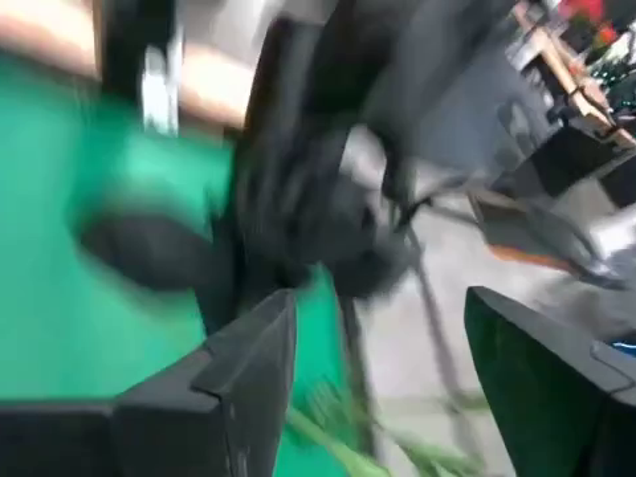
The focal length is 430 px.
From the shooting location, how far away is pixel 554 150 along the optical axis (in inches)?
116.13

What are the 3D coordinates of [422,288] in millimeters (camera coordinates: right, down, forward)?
(535, 253, 2174)

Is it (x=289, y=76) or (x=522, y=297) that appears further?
(x=522, y=297)

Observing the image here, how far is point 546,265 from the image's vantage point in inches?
123.78

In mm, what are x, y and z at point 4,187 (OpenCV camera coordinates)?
(-339, -55, 472)

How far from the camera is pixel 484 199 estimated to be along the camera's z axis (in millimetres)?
3050

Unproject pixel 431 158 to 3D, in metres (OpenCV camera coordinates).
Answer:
(0.049, -0.035, 0.184)

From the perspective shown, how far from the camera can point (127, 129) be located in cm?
59.8

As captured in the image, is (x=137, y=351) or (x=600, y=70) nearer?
(x=137, y=351)

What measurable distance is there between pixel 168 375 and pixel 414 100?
0.146 meters

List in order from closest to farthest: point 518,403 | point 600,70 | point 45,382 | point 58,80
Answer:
point 518,403
point 45,382
point 58,80
point 600,70

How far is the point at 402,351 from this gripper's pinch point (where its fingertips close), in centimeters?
187.6

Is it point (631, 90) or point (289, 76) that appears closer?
point (289, 76)

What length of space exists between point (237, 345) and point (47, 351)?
17.47 inches

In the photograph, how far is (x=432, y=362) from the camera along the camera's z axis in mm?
1970

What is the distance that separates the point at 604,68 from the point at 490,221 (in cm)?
154.1

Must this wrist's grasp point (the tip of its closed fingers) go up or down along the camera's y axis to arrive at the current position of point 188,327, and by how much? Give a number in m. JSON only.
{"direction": "down", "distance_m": 0.089}

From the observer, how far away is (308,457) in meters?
0.531

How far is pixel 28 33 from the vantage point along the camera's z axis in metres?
0.565

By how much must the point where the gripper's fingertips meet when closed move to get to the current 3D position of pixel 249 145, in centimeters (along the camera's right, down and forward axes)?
(-5.0, -6.6, 11.4)

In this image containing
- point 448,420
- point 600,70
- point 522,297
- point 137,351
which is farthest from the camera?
point 600,70

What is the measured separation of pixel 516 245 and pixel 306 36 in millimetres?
3153

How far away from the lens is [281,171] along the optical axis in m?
0.218

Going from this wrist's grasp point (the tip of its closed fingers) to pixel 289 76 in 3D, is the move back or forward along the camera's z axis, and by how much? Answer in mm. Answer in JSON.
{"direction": "forward", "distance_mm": 95}

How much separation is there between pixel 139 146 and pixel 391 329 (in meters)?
1.534

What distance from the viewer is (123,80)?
593 millimetres

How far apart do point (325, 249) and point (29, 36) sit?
0.576m
